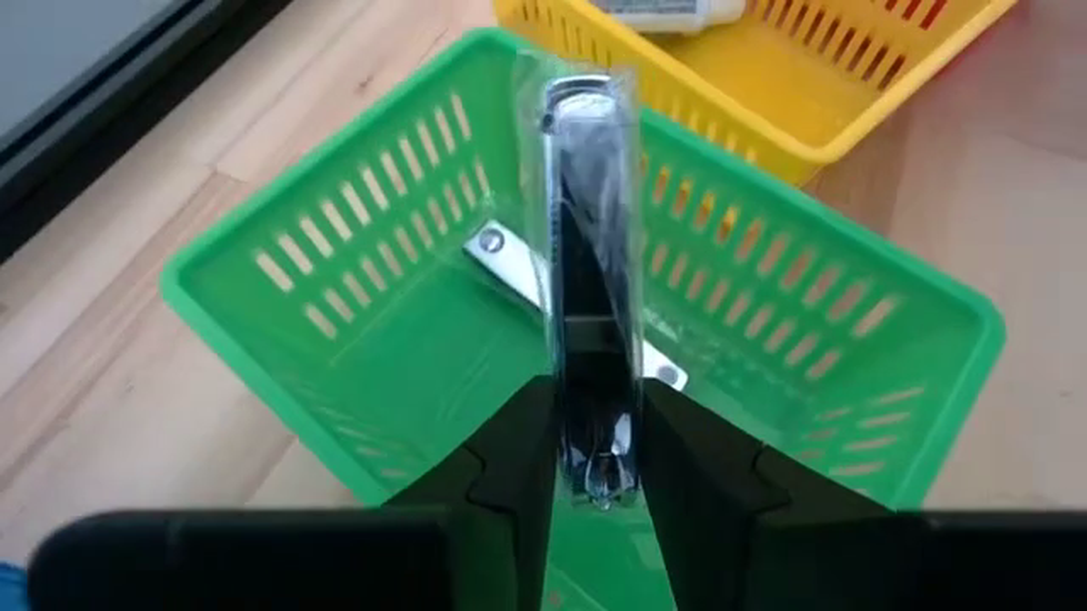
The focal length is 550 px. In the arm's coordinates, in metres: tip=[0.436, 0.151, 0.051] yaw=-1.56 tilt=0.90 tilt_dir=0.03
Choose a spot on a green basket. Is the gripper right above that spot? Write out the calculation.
Green basket: at (833, 341)
Going straight down, the gripper lands at: (599, 406)
Offset right in the image ≈ 0.064 m
Offset up in the image ≈ 0.027 m
Image right, in the arm's axes = (cos(yaw), sin(yaw)) = (cos(-1.56), sin(-1.56)) = (0.011, -1.000)
Image up, in the arm's axes = (-sin(yaw), cos(yaw)) = (1.000, 0.011)
Move = offset right * image right + offset up * image up = 0.064 * (0.011, -1.000) + 0.027 * (1.000, 0.011) = (0.028, -0.064) m
New position = tip + move = (0.436, 0.151) + (0.028, -0.064) = (0.464, 0.087) m
Distance to move = sqrt(0.028^2 + (-0.064)^2) = 0.070 m
Lined up (within 0.02 m)? 0.070 >= 0.02, so no
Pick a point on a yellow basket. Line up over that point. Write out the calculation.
Yellow basket: at (783, 84)
Going straight down, the gripper lands at: (599, 406)
Offset right in the image ≈ 0.084 m
Offset up in the image ≈ 0.152 m
Image right, in the arm's axes = (cos(yaw), sin(yaw)) = (cos(-1.56), sin(-1.56)) = (0.011, -1.000)
Image up, in the arm's axes = (-sin(yaw), cos(yaw)) = (1.000, 0.011)
Move = offset right * image right + offset up * image up = 0.084 * (0.011, -1.000) + 0.152 * (1.000, 0.011) = (0.153, -0.082) m
New position = tip + move = (0.436, 0.151) + (0.153, -0.082) = (0.589, 0.069) m
Distance to move = sqrt(0.153^2 + (-0.082)^2) = 0.174 m
Lined up already (within 0.02 m)? 0.174 >= 0.02, so no
